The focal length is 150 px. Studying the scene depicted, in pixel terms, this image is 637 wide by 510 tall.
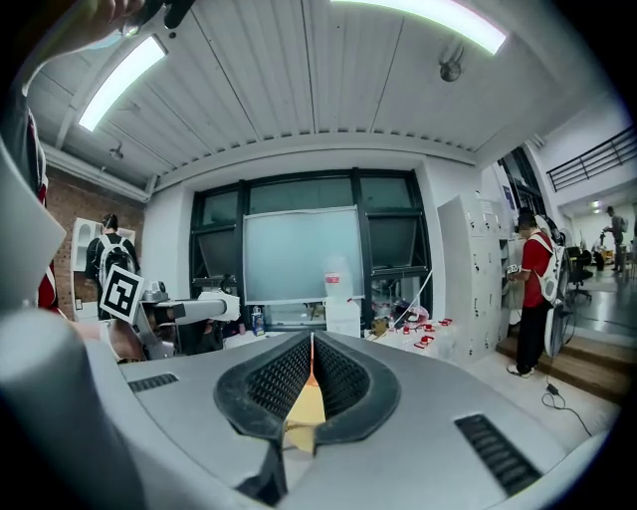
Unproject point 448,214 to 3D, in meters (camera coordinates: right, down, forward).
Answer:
(1.510, -0.483, 1.355)

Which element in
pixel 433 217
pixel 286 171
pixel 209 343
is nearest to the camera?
pixel 209 343

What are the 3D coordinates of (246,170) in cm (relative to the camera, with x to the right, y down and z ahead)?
(-96.0, -119.1, 180.4)

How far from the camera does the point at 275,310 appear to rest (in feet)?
6.60

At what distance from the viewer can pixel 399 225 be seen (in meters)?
1.93

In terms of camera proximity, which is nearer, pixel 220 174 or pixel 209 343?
pixel 209 343

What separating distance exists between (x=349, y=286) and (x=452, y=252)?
49.54 inches

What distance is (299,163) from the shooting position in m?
1.80

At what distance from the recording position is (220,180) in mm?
1923

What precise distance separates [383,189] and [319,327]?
85.18 inches

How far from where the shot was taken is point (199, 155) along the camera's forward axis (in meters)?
1.61

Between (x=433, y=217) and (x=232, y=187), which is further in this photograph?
(x=232, y=187)

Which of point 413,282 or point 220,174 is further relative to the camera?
point 413,282

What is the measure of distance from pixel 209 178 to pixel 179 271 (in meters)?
1.43

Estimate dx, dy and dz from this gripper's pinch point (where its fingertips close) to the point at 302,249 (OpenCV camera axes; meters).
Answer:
(-0.173, -0.150, 1.832)

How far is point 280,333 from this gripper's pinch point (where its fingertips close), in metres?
1.98

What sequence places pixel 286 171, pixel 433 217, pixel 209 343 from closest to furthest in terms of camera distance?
pixel 209 343 < pixel 433 217 < pixel 286 171

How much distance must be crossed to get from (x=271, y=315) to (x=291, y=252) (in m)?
0.95

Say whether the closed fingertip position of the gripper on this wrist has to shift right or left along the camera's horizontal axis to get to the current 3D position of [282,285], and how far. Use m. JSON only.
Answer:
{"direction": "left", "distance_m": 0.435}

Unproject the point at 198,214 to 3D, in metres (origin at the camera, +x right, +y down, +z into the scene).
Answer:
(-1.991, -0.719, 2.125)

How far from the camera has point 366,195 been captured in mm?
2039

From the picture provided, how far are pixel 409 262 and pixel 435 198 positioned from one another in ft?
3.21

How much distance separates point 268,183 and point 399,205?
2.00m

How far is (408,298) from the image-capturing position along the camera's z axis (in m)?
2.17

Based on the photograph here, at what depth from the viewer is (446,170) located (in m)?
1.58

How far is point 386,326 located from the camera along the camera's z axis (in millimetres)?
1612

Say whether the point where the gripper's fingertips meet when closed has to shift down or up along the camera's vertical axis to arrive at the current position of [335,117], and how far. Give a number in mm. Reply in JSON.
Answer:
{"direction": "up", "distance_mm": 1651}
